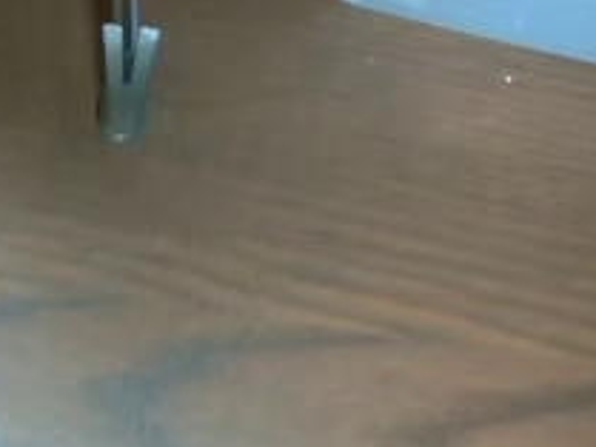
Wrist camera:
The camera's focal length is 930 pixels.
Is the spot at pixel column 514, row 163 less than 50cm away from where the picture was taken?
yes
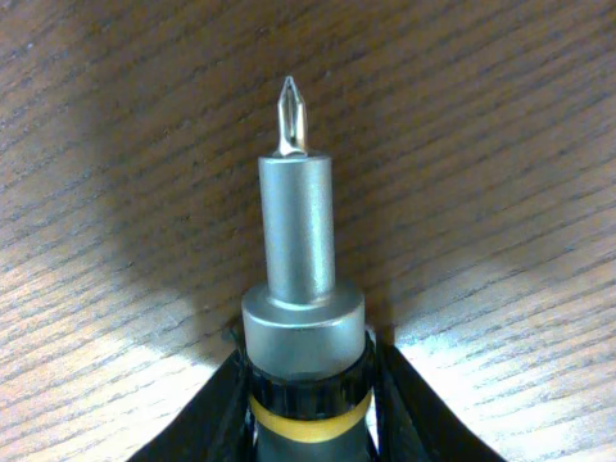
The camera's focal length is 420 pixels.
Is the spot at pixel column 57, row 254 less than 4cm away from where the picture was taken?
no
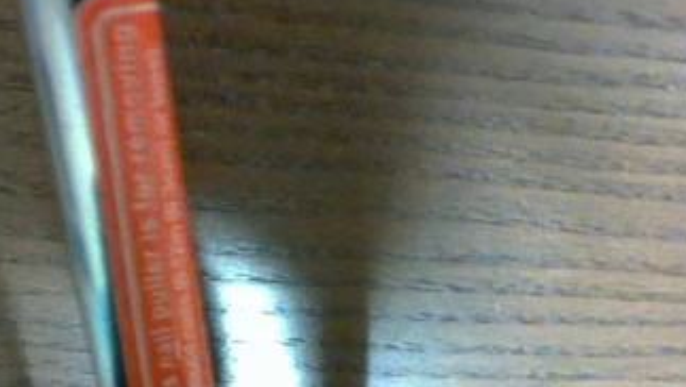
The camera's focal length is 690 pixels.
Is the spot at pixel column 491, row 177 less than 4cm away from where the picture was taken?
no
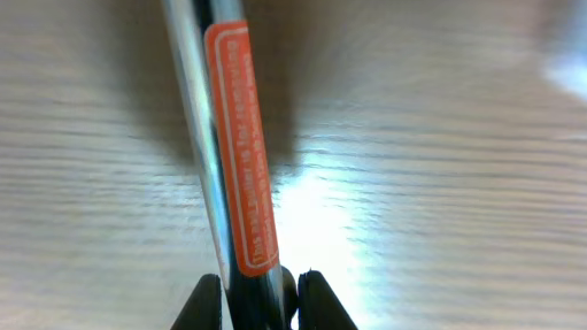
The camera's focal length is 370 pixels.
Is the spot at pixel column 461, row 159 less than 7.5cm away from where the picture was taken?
no
